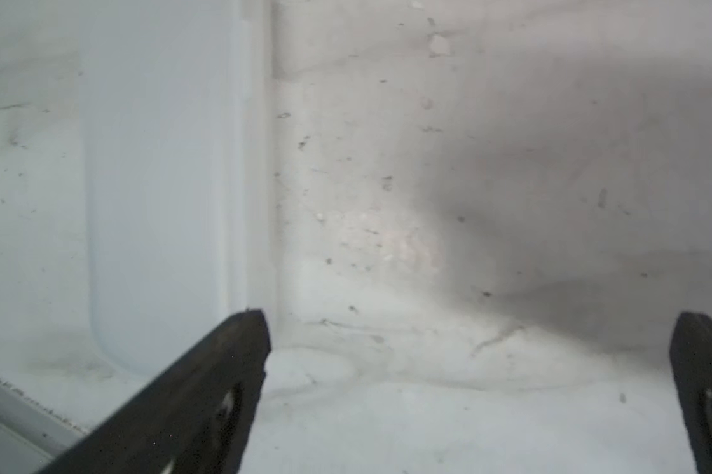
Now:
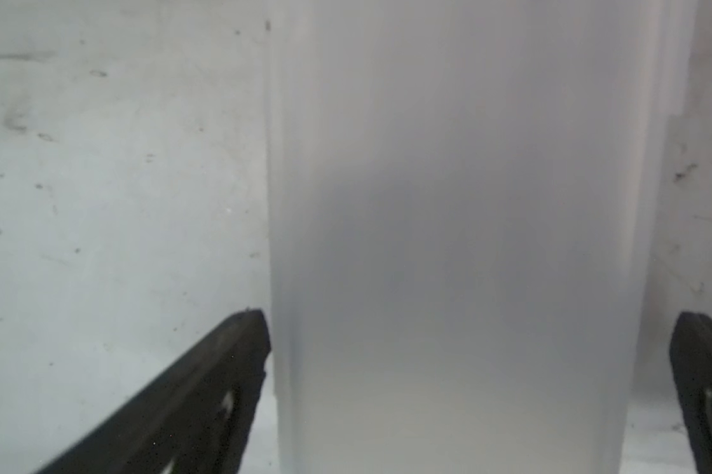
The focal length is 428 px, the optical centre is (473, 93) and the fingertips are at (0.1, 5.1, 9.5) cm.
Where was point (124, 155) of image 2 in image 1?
[55, 154]
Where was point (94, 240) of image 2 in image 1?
[39, 203]
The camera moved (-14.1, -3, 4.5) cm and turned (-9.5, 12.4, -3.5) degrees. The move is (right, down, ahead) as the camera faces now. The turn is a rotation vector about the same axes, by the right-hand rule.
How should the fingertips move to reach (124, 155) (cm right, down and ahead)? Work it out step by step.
Same point in image 1: (55, 154)
Lens distortion: small
Corrected for the turn = (55, 154) rotated by (9.5, -12.4, 3.5) degrees = (-177, 53)
Parallax in x = -177 - 124 = -301 px
Pixels from centre = -177 - 473 = -650 px
Depth = (focal length * move right - pixels from centre * move ahead) / parallax = (428 * (-14.1) - (-650) * 4.5) / (-301) = (-6034.8 - (-2925)) / (-301) = -3109.8 / (-301) = 10.3 cm
Right of the camera = (x - centre x) * depth / focal length = (124 - 473) * 10.3 / 428 = -8.4 cm
Down from the camera = (y - centre y) * depth / focal length = (155 - 93) * 10.3 / 428 = 1.5 cm
Offset = (right, down, depth) - fingertips = (-8.4, 1.5, 10.3) - (0.1, 5.1, 9.5) = (-8.5, -3.6, 0.8) cm
Is that point where the fingertips would close? no
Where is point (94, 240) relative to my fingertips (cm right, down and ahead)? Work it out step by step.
Same point in image 1: (39, 203)
Lens distortion: small
Corrected for the turn = (39, 203) rotated by (9.5, -12.4, 3.5) degrees = (-193, 115)
Parallax in x = -193 - 94 = -287 px
Pixels from centre = -193 - 473 = -666 px
Depth = (focal length * move right - pixels from centre * move ahead) / parallax = (428 * (-14.1) - (-666) * 4.5) / (-287) = (-6034.8 - (-2997)) / (-287) = -3037.8 / (-287) = 10.6 cm
Right of the camera ≈ -9.4 cm
Down from the camera ≈ 3.4 cm
Offset = (right, down, depth) - fingertips = (-9.4, 3.4, 10.6) - (0.1, 5.1, 9.5) = (-9.5, -1.7, 1.1) cm
Is that point where the fingertips would close? no
